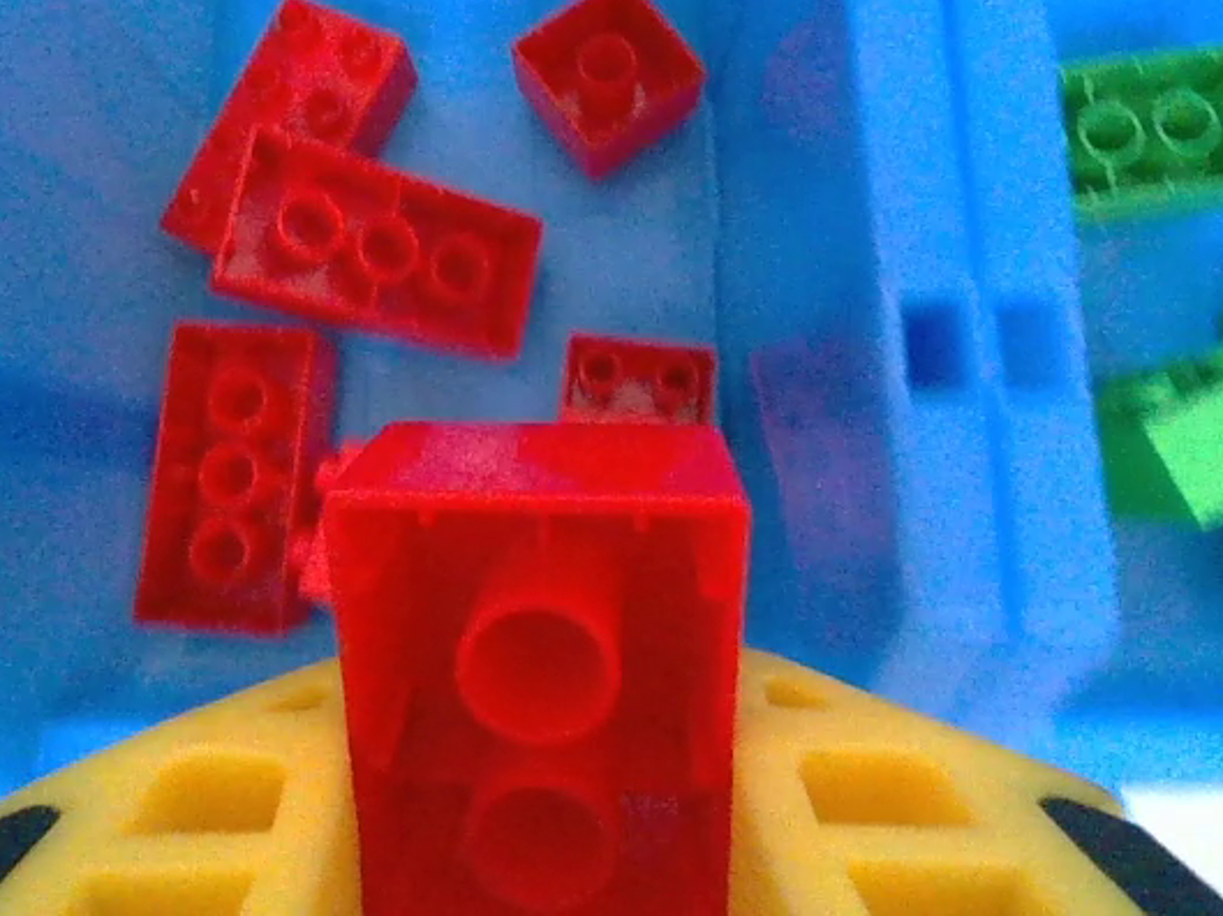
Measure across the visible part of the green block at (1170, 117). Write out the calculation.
Real span ≈ 3.3 cm
Edge pixels: (1162, 55), (1182, 208)
Apparent span = √((1182 − 1162)² + (208 − 55)²) = 154 px
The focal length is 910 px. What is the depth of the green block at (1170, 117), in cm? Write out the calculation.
Distance from the camera = focal length × real span ÷ apparent span = 910 × 3.3 ÷ 154 = 19.5 cm
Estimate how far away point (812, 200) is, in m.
0.131
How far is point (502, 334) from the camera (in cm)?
18.9
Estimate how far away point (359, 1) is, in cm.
23.0
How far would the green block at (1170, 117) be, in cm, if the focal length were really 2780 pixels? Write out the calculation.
Distance from the camera = focal length × real span ÷ apparent span = 2780 × 3.3 ÷ 154 = 59.6 cm
